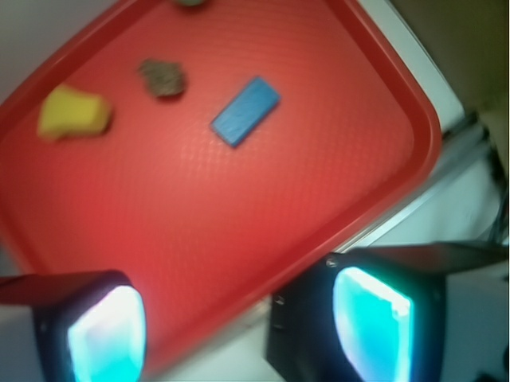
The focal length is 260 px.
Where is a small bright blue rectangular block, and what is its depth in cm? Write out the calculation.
Position in the image: (245, 111)
Endpoints: (220, 137), (270, 86)
Apparent span = sqrt((270 - 220)**2 + (137 - 86)**2) = 71 px
Physical span ~ 6.3 cm
Depth = focal length * physical span / apparent span = 260 * 6.3 / 71 = 23.1 cm
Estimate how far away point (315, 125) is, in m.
0.24
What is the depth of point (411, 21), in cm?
22.8
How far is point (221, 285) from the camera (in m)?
0.26
